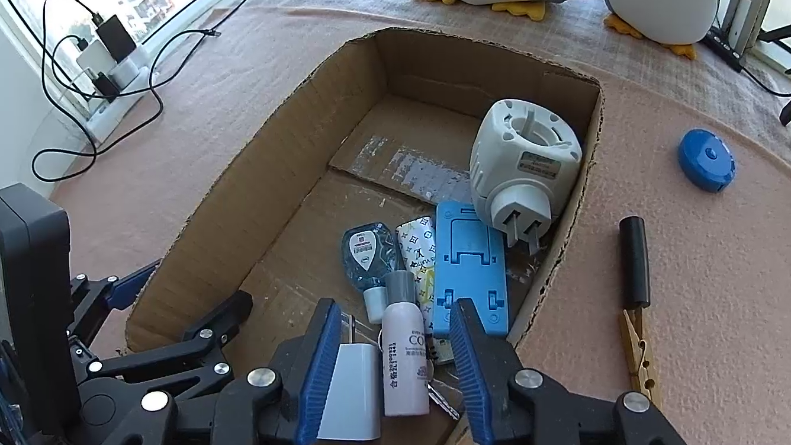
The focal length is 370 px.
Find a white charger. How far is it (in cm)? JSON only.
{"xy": [354, 387], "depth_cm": 15.1}
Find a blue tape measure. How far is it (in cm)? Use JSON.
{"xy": [707, 160], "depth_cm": 18.4}
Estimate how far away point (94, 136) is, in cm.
35.9
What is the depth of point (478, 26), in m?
0.314
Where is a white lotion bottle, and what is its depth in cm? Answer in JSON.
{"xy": [405, 366], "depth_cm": 15.2}
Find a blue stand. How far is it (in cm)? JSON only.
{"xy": [470, 271], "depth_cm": 17.9}
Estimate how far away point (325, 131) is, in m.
0.240
